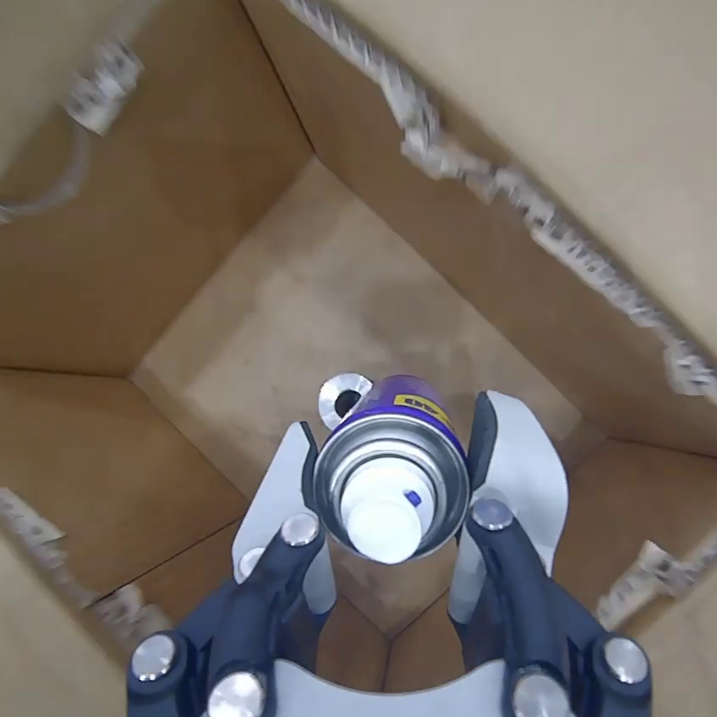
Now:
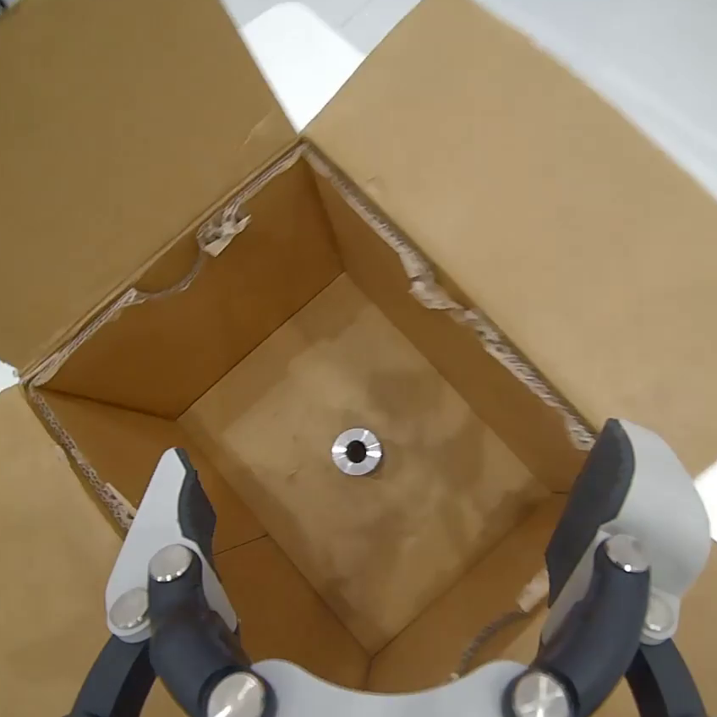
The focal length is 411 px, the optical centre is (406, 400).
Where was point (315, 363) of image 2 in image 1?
[290, 290]
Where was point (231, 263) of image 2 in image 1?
[135, 145]
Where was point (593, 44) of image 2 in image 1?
out of view
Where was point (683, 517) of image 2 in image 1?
moved
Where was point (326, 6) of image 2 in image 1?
out of view
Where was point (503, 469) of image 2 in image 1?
[544, 410]
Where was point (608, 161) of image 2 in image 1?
out of view
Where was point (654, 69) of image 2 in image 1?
out of view
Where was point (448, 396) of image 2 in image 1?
[468, 320]
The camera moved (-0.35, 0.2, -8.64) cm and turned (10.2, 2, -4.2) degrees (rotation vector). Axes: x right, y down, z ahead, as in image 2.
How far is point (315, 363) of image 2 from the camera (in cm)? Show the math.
In image 1: (290, 290)
Lens distortion: small
Corrected for the turn = (290, 290) rotated by (-10.2, -2, 4.2) degrees = (284, 356)
Shift in x = 284 - 315 = -31 px
Pixels from centre = 284 - 406 = -122 px
Depth = (focal length * move right - pixels from centre * move ahead) / shift = (411 * (-0.35) - (-122) * (-8.64)) / (-31) = (-143.85 - 1054.08) / (-31) = -1197.93 / (-31) = 38.6 cm
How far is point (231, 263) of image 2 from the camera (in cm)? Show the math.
In image 1: (135, 145)
Lens distortion: too large to triangulate
Depth by eye ≈ 28.8 cm
